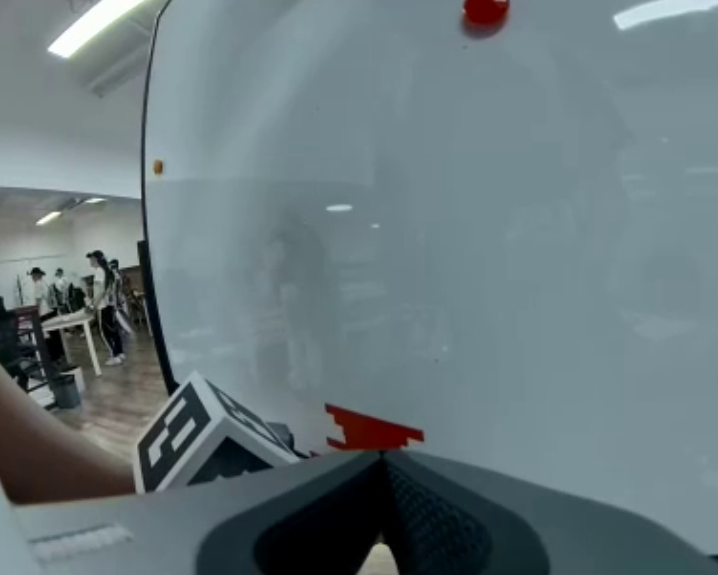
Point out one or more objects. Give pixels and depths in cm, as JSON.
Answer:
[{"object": "board", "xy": [627, 209], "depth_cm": 10.9}]

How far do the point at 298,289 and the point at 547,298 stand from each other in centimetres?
20.7

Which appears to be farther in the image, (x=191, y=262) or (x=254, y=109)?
(x=191, y=262)

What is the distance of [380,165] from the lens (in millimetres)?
198

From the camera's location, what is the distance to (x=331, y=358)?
0.26m

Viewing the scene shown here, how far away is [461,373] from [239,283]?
0.27 metres

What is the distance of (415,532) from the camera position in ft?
0.24

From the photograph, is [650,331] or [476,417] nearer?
[650,331]

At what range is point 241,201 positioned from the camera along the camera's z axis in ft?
1.01

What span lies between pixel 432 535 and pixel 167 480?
119mm

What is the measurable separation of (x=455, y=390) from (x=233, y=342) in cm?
29.9

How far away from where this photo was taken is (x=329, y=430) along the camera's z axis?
27.5 cm

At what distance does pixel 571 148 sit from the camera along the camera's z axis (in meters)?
0.12

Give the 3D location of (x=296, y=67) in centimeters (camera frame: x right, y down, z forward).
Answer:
(-6.0, -20.4, 23.2)

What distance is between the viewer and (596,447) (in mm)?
129

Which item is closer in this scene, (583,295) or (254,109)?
(583,295)

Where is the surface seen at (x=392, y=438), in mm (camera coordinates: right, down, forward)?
(27, 129, 227)

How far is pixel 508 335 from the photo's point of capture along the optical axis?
0.526 ft
